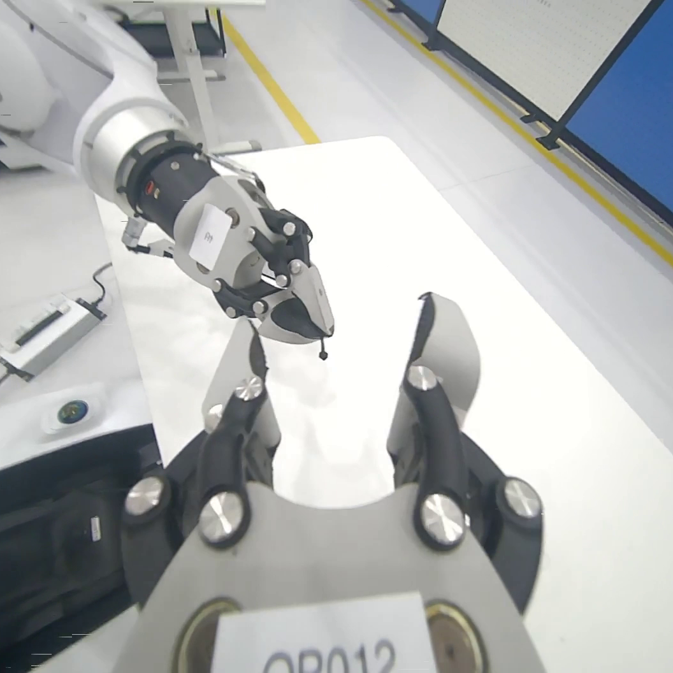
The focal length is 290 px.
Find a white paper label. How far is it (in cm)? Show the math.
Location: (380, 634)
Edges: (217, 632), (427, 632)
Span in the image = 427 - 217 = 210 px
Physical span: about 3.3 cm
Depth = focal length * physical span / span in the image = 290 * 3.3 / 210 = 4.6 cm
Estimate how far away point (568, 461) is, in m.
0.368
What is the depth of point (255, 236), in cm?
17.0
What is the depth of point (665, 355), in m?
1.271
